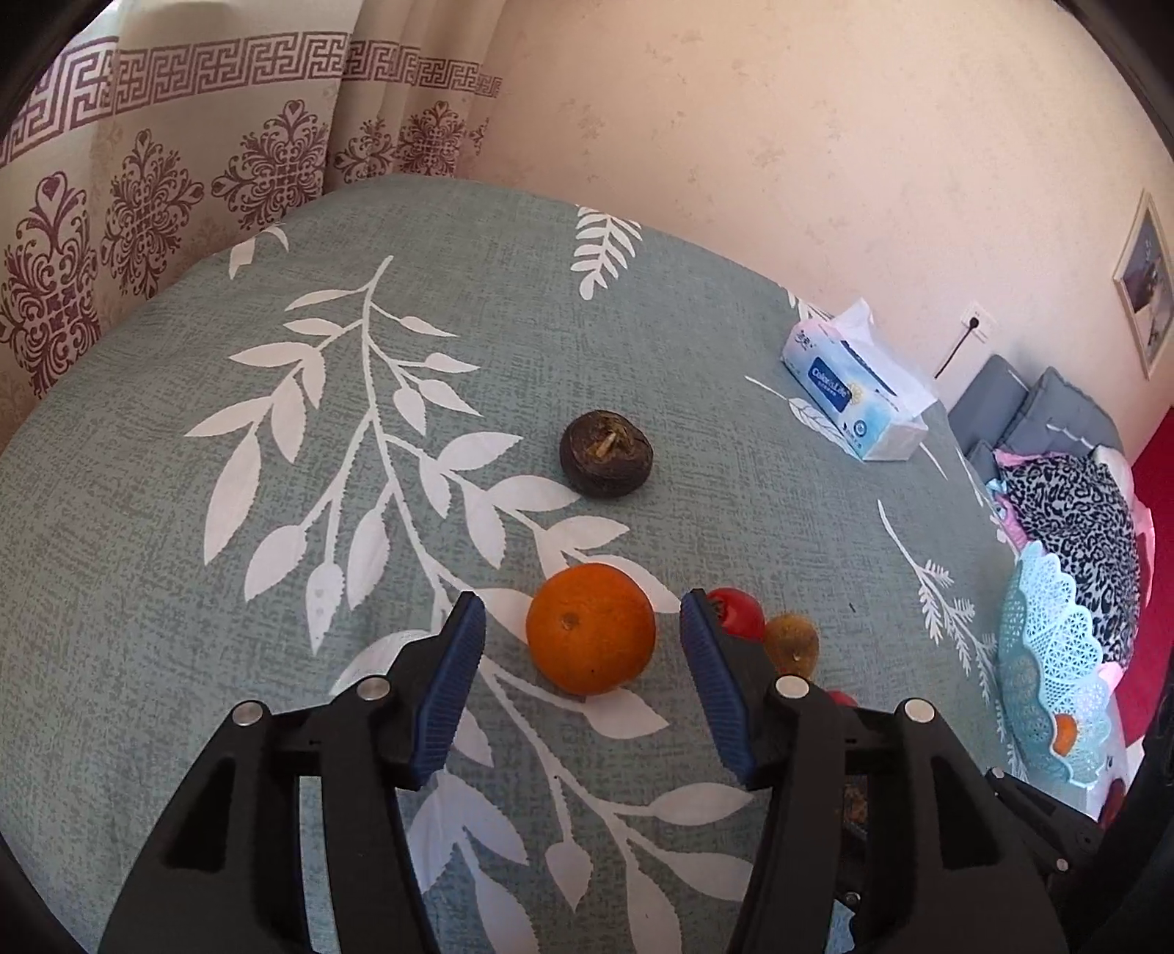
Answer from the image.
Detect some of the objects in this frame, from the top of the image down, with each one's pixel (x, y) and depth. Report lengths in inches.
1. blue tissue box: [845, 380], 11.7 in
2. brown kiwi fruit: [602, 454], 7.1 in
3. red tomato: [739, 613], 5.7 in
4. orange fruit: [591, 628], 4.6 in
5. brown kiwi fruit: [791, 641], 5.8 in

